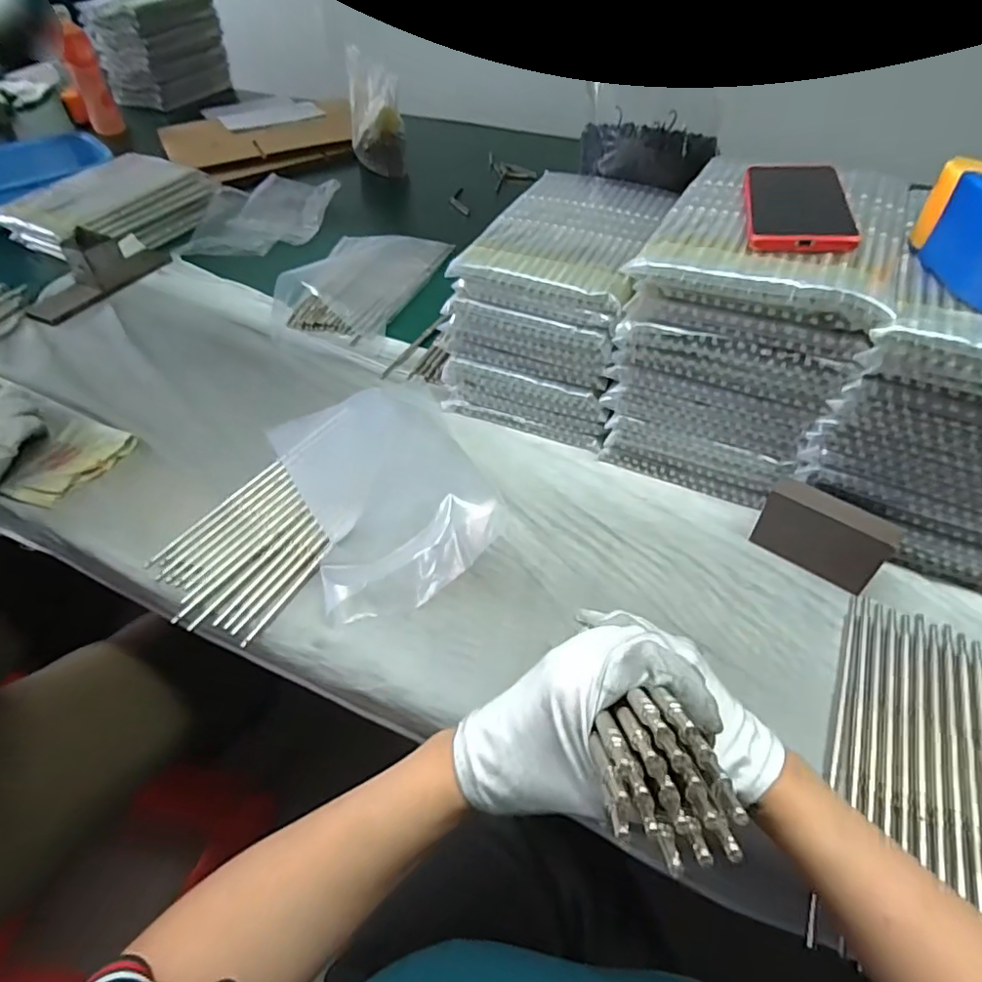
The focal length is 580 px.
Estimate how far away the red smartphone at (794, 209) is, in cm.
48.4
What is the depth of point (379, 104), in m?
1.06
